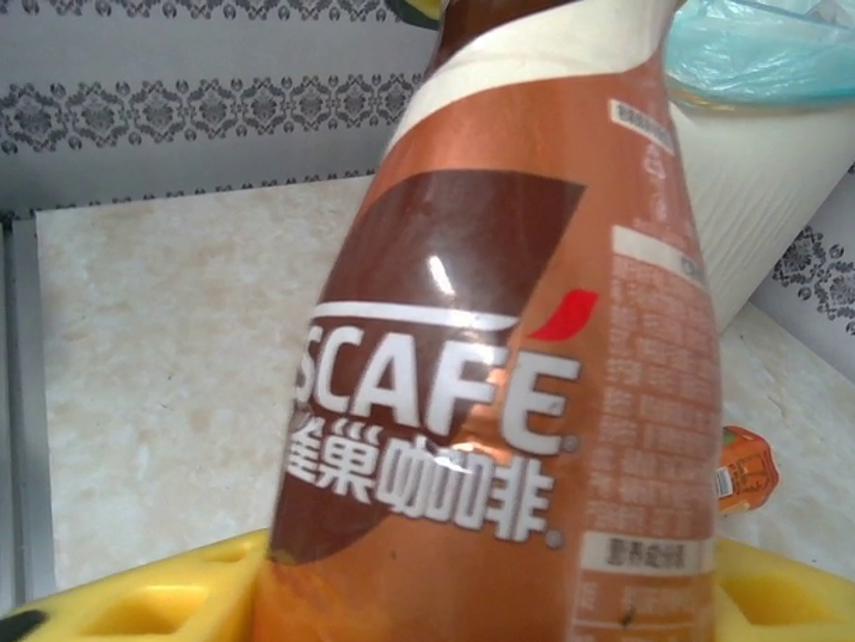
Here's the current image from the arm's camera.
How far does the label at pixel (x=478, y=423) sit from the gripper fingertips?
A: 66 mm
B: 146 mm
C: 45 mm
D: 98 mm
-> C
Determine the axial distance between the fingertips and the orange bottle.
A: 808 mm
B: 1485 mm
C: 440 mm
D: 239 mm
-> D
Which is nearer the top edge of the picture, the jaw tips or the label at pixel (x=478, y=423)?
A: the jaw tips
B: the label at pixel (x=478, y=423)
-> B
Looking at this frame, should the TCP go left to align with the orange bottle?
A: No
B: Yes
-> A
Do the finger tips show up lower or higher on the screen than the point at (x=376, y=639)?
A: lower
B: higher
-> B
